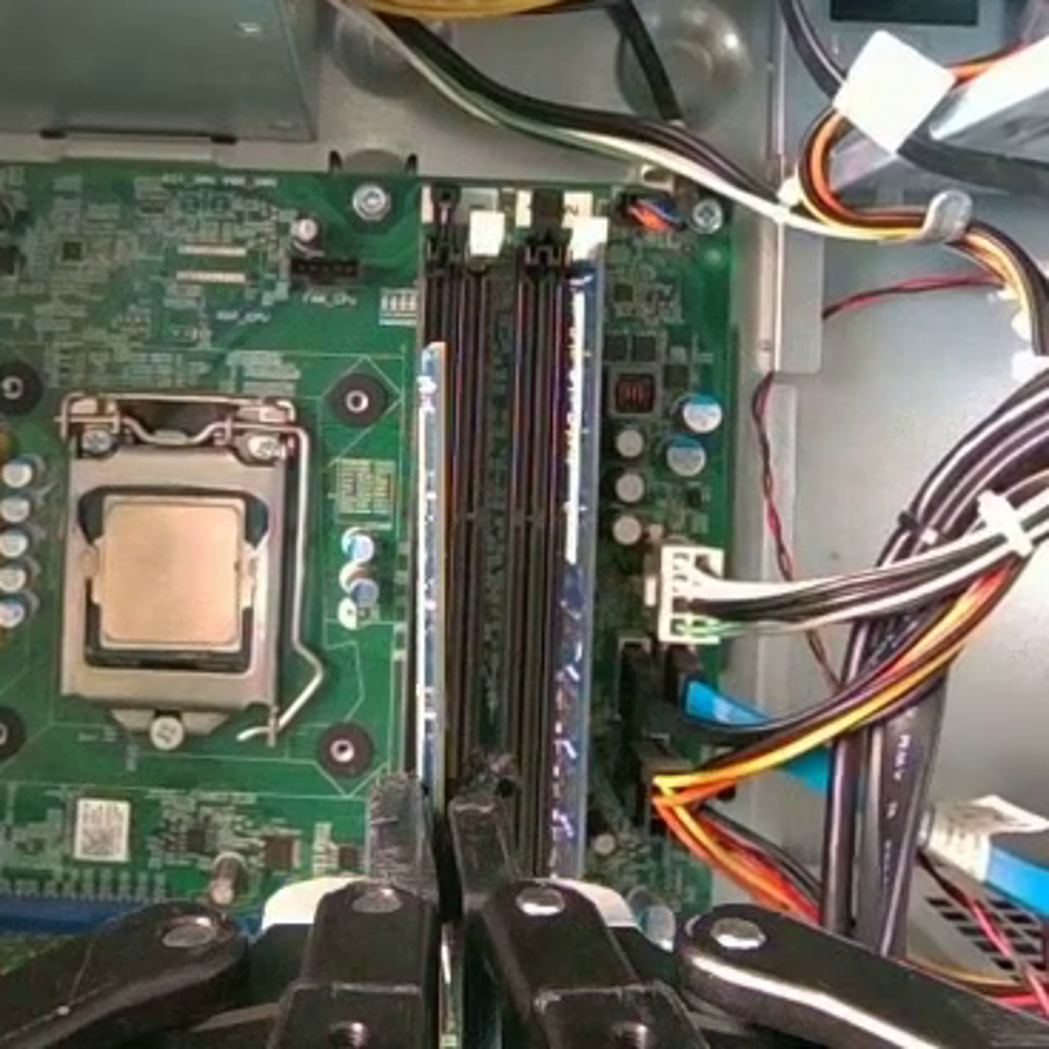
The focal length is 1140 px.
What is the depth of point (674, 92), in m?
0.26
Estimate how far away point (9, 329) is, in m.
0.25
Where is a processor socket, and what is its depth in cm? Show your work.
Position in the image: (183, 486)
Edge pixels: (183, 722), (187, 397)
Span in pixels = sqrt((187 - 183)^2 + (722 - 397)^2) = 325 px
Physical span ≈ 6.9 cm
Distance from the camera = focal length * physical span / span in pixels = 1140 * 6.9 / 325 = 24.2 cm
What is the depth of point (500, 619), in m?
0.24
